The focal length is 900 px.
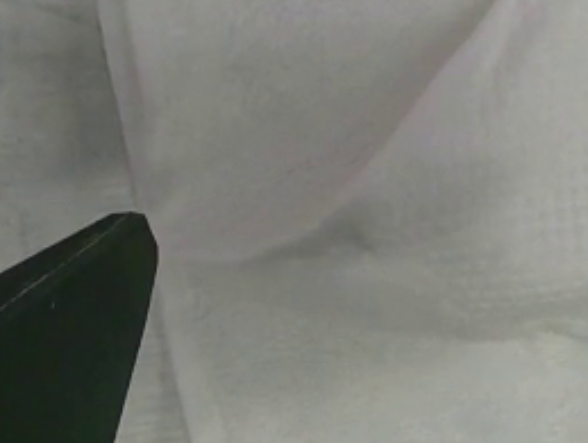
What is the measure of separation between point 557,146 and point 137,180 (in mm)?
103

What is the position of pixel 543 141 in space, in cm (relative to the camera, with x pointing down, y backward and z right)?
(-2.0, -21.8, 6.3)

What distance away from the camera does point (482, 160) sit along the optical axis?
216 millimetres

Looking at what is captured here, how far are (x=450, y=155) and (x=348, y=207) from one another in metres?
0.028

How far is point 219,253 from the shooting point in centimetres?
22.2

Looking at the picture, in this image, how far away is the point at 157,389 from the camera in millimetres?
236

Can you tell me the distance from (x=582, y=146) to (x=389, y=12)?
0.062 meters

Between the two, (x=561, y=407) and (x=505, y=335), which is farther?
(x=561, y=407)

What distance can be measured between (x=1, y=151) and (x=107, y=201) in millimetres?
26

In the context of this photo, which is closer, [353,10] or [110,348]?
[110,348]

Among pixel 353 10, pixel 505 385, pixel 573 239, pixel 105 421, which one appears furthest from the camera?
pixel 505 385

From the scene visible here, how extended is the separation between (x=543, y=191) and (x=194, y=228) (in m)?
0.087

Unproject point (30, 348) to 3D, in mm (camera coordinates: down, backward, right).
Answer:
(14, -109, -30)

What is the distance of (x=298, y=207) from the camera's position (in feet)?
0.725

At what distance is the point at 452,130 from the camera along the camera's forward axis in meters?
0.215

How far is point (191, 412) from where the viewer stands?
9.41 inches

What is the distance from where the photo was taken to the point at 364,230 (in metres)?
0.219

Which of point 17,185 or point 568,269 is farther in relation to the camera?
point 568,269

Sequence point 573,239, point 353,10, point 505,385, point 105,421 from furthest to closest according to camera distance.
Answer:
1. point 505,385
2. point 573,239
3. point 353,10
4. point 105,421

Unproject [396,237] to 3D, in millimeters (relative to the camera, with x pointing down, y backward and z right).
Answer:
(4, -219, 25)

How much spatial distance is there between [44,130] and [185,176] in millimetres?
33

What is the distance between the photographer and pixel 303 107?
0.690 ft

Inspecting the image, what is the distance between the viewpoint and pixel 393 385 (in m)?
0.246
